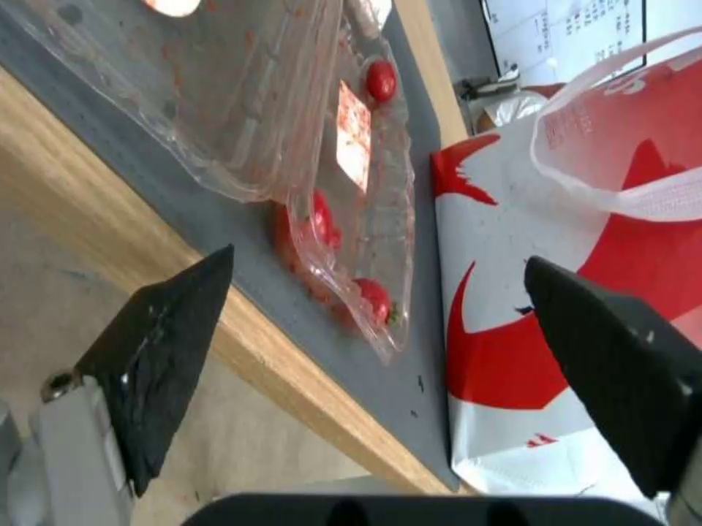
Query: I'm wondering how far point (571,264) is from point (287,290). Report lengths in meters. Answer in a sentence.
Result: The 3D distance between point (287,290) and point (571,264) comes to 0.225m.
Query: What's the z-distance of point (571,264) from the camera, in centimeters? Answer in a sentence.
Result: The z-distance from the camera to point (571,264) is 26.8cm.
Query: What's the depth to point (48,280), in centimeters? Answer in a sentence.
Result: From the viewpoint of this photo, point (48,280) is 69.3cm away.
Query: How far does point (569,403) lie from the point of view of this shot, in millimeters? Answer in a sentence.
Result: The camera sees point (569,403) at a depth of 256mm.
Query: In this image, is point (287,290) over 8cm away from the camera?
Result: yes
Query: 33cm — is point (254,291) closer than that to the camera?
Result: yes
